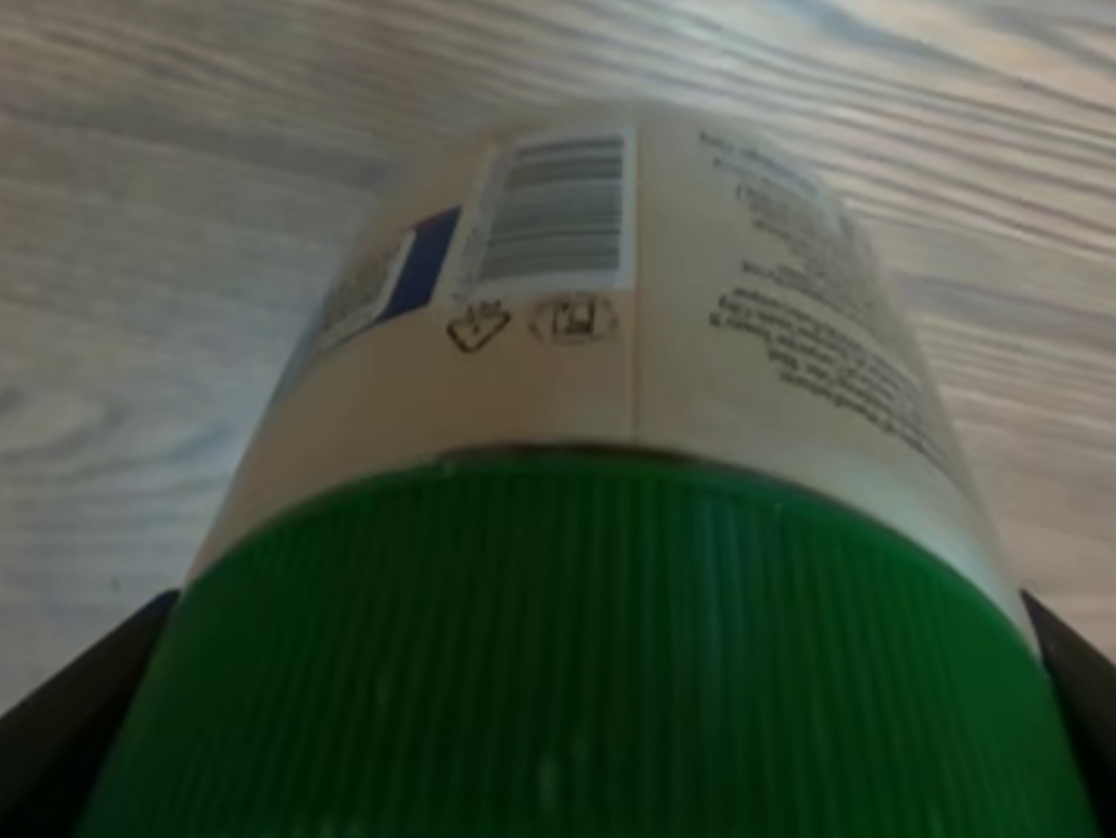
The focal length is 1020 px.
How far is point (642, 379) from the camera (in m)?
0.066
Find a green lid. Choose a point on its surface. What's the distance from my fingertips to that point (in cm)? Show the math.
Where the fingertips would meet: at (514, 652), depth ≈ 9.5 cm
Green lid: at (539, 648), depth ≈ 5.1 cm
Forward = object depth - fingertip depth = 5.1 - 9.5 = -4.4 cm
Right of the fingertips ≈ 0.2 cm
Down from the fingertips ≈ -1.6 cm
Straight-line distance = sqrt(forward^2 + right^2 + down^2) = sqrt((-4.4)^2 + 0.2^2 + (-1.6)^2) = 4.7 cm
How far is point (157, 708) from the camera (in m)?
0.062
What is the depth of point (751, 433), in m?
0.064
